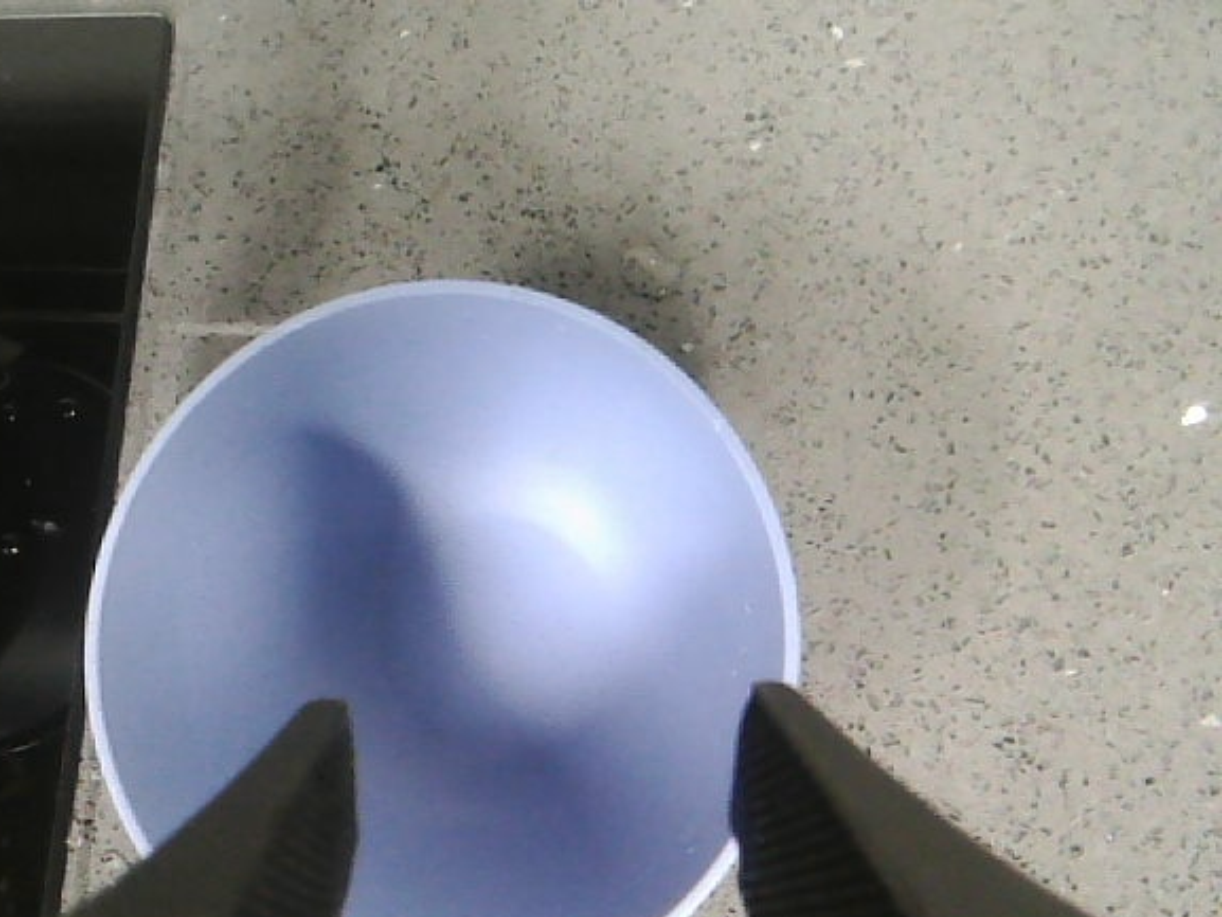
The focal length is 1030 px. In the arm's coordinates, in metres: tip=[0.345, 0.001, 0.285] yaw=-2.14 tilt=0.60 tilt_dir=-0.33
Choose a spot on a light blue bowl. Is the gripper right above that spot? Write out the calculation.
Light blue bowl: pixel (452, 509)
Where the gripper would land: (646, 742)
Offset right in the image ~ -0.051 m
Offset up in the image ~ 0.061 m
Image right, in the arm's axes = (cos(yaw), sin(yaw)) = (cos(-2.14), sin(-2.14)) = (-0.539, -0.842)
Image up, in the arm's axes = (-sin(yaw), cos(yaw)) = (0.842, -0.539)
Move = offset right * image right + offset up * image up = -0.051 * (-0.539, -0.842) + 0.061 * (0.842, -0.539) = (0.079, 0.010) m
New position = tip + move = (0.345, 0.001) + (0.079, 0.010) = (0.424, 0.011) m
Length of the move = sqrt(0.079**2 + 0.010**2) = 0.080 m
Lined up (within 0.02 m)? 0.080 >= 0.02, so no
